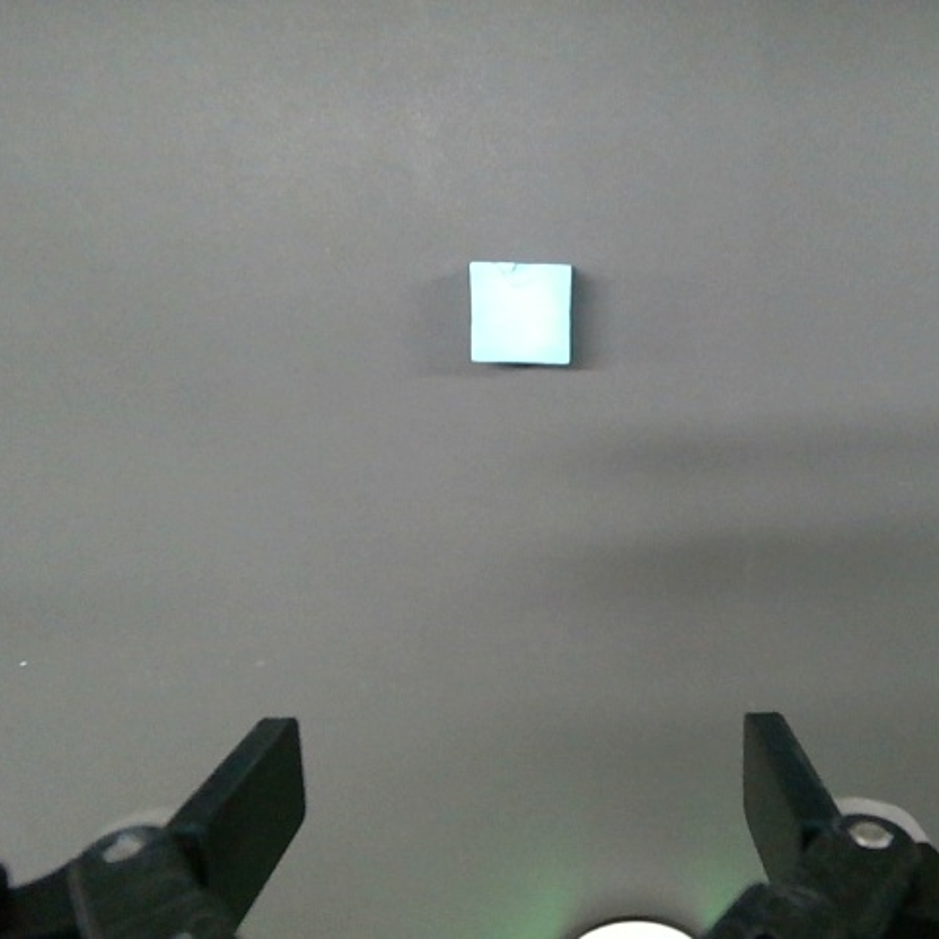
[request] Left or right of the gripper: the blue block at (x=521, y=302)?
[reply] left
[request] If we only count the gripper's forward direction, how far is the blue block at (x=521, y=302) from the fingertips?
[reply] 316 millimetres
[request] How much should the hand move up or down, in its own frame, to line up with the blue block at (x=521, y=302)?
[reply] up 143 millimetres
